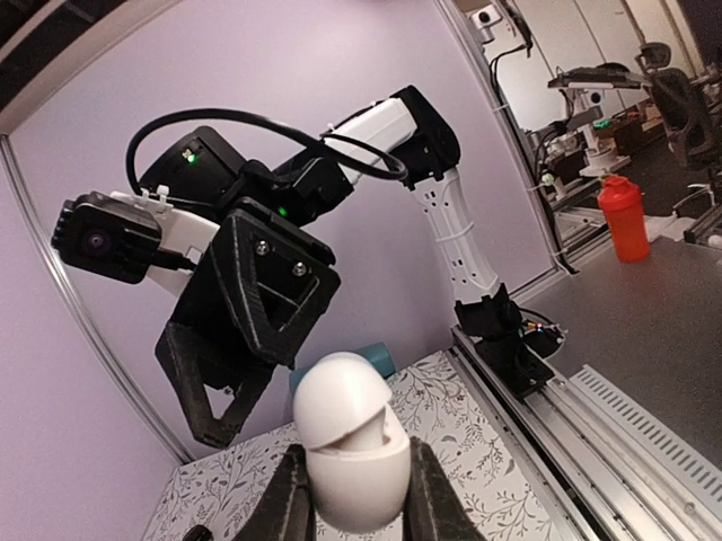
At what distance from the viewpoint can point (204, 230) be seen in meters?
0.216

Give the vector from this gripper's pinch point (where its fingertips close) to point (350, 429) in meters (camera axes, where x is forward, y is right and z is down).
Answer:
(-0.022, -0.002, -0.019)

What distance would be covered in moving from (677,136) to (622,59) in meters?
2.608

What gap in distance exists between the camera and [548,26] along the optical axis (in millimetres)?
3342

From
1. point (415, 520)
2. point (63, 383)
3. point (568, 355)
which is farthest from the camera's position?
point (63, 383)

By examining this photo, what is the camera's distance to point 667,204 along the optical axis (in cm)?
209.4

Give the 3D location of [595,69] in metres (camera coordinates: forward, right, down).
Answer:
(0.576, 0.456, -0.377)

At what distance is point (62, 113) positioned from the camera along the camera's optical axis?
650 millimetres

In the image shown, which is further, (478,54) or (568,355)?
(478,54)

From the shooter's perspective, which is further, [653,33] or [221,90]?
[653,33]

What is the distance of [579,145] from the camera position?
1201 millimetres

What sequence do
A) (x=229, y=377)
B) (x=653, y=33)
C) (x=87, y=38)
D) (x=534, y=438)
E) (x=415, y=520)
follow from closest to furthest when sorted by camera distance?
1. (x=415, y=520)
2. (x=229, y=377)
3. (x=534, y=438)
4. (x=87, y=38)
5. (x=653, y=33)

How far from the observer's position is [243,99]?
0.687 m

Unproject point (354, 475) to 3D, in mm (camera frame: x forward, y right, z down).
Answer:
(68, -1, 41)

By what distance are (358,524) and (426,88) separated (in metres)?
0.771

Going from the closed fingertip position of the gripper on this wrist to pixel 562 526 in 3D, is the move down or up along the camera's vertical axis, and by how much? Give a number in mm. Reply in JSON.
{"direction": "down", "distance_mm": 217}

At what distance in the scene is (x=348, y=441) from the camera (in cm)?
7.2

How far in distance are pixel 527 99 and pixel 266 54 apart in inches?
140.91

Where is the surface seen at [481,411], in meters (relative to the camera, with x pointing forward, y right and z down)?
(0.534, 0.187, 0.221)

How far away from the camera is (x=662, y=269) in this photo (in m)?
0.561

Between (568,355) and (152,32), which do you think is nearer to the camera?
(568,355)

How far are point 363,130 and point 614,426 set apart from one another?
0.459 m

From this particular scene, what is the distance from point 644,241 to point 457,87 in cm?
49.7

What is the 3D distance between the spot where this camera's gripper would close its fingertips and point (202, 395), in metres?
0.093

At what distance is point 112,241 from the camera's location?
0.545 feet

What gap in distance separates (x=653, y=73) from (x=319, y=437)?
2728 millimetres

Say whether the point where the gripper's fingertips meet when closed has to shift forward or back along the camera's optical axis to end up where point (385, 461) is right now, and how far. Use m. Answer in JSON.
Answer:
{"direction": "back", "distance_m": 0.023}
